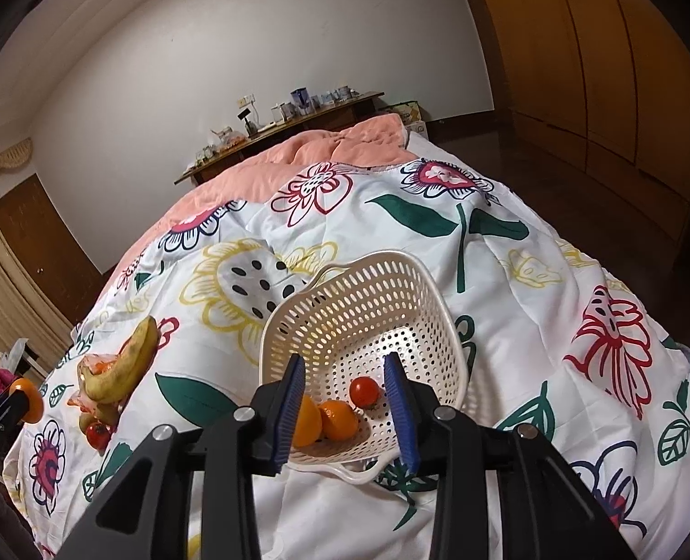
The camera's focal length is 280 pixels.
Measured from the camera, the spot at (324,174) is 0.529 metres away.
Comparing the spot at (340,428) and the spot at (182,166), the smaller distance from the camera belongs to the spot at (340,428).
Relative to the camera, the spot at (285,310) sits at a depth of 0.271 metres.
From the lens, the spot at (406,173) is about 0.569 metres away.
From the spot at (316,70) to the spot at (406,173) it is 2.432 metres.
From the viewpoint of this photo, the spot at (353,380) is 0.240 metres away.
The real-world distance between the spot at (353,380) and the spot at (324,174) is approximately 0.420 metres.
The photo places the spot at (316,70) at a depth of 2.147 metres.
